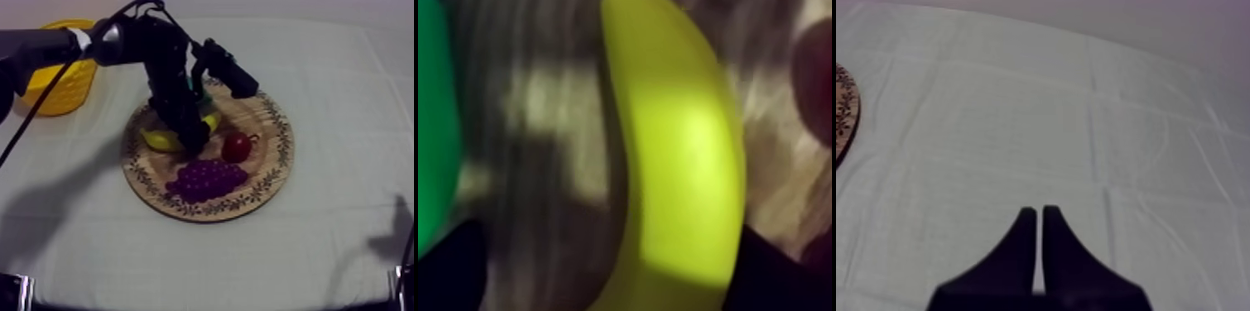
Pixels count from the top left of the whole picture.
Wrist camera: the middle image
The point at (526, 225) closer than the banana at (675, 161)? no
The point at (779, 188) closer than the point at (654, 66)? no
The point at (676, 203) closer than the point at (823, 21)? yes
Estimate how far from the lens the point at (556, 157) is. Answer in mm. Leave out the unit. 132
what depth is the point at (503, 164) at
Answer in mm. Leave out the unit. 131
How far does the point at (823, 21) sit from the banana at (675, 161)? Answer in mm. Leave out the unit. 75
